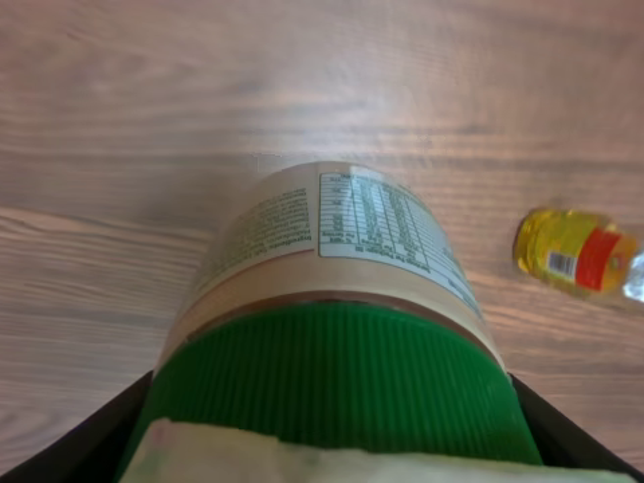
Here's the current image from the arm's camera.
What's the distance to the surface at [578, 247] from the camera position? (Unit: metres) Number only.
0.316
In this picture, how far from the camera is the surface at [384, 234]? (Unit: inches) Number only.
3.3
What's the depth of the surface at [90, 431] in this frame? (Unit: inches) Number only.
2.6
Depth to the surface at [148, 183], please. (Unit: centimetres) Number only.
32.8
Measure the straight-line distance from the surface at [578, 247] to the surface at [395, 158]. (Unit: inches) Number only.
6.0
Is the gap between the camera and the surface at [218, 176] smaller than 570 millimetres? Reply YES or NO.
YES
